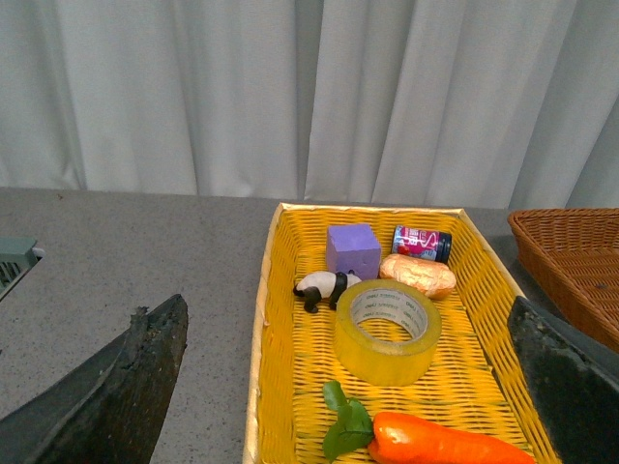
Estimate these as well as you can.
How far do the arm's fingertips sit from the tape at [383, 362]?
a: 3.4 inches
b: 6.3 inches
c: 11.6 inches
d: 1.8 inches

c: 11.6 inches

